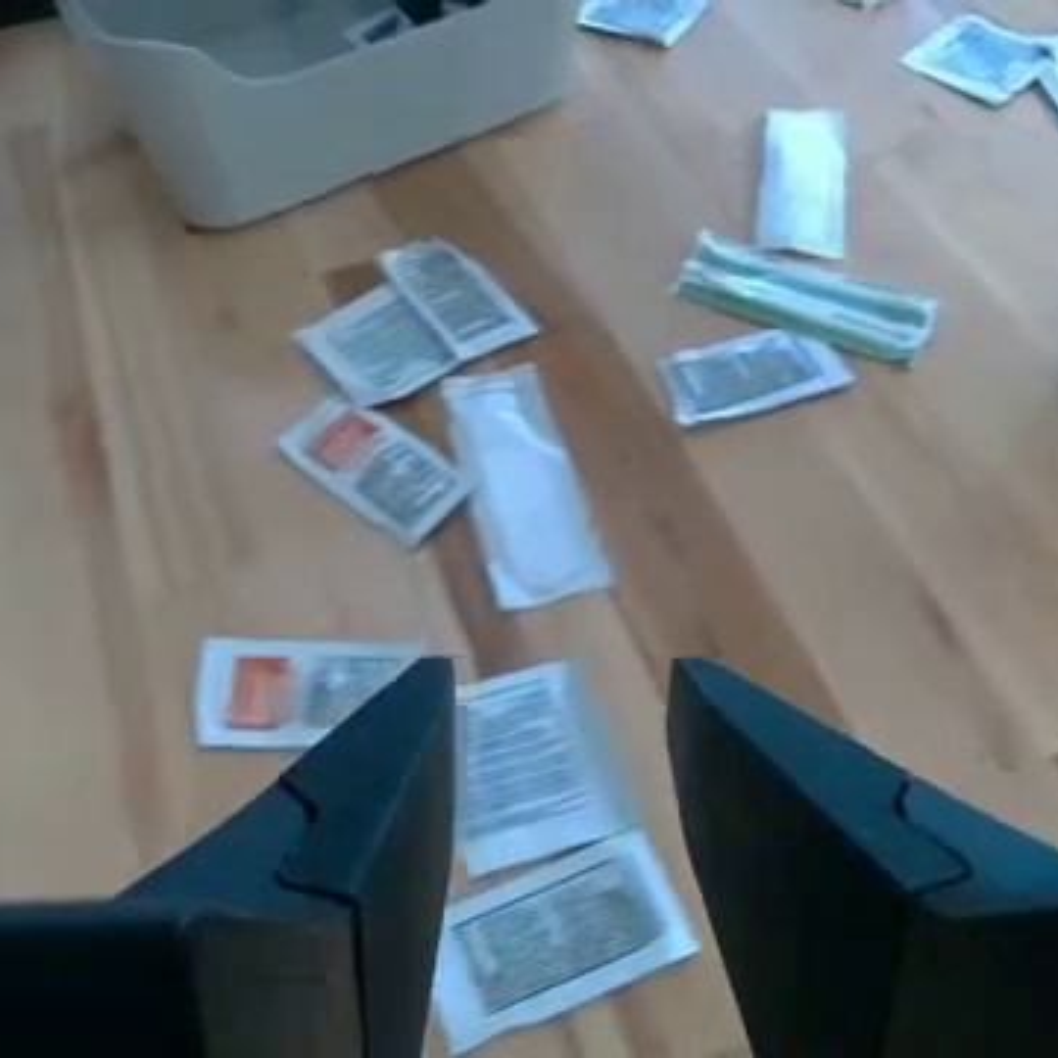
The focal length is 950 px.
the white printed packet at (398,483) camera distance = 30.1 centimeters
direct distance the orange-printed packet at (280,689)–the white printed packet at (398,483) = 7.5 centimeters
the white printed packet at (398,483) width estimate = 3.1 centimeters
